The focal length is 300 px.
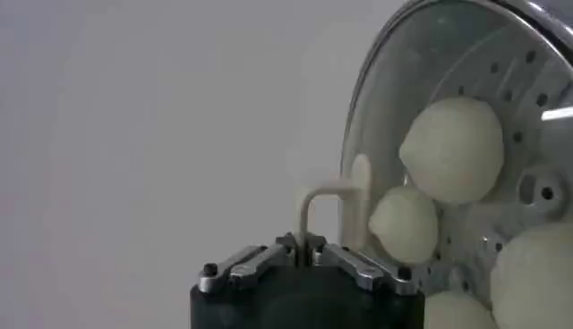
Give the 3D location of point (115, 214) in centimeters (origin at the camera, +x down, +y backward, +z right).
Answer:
(8.2, -49.1, -28.2)

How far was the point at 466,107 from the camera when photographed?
0.202 metres

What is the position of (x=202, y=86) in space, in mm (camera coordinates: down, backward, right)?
(-131, -490, -136)

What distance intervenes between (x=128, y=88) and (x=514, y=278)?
0.531 m

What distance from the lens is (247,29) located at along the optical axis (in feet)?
1.608

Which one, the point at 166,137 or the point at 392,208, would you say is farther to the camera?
the point at 166,137

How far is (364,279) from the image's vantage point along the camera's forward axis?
0.400 ft

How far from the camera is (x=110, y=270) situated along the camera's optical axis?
0.496 metres

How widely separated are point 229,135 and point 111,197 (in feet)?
0.726

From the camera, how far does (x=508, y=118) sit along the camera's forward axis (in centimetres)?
18.3

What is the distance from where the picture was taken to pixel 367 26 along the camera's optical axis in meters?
0.501

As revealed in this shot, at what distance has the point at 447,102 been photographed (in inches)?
8.48

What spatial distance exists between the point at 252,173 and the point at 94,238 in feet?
0.938

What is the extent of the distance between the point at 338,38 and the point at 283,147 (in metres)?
0.208

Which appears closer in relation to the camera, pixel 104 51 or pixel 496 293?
pixel 496 293

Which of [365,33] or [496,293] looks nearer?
[496,293]

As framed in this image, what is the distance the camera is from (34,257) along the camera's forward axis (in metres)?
0.485
